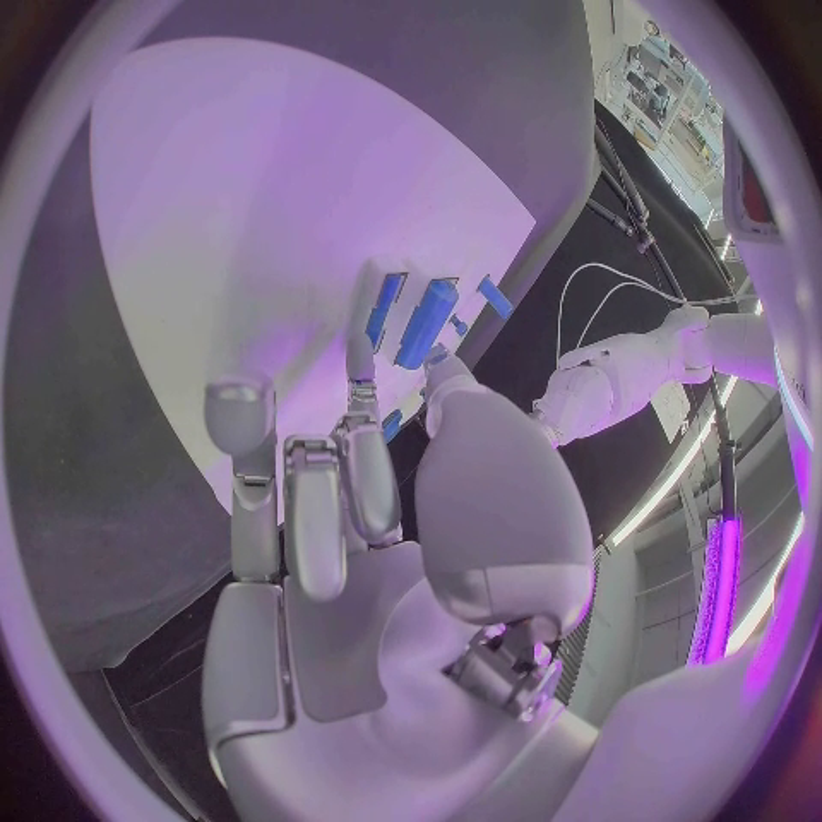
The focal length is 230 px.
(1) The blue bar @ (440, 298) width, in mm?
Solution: approx. 21 mm
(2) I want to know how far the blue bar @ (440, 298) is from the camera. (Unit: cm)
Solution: approx. 14.1 cm
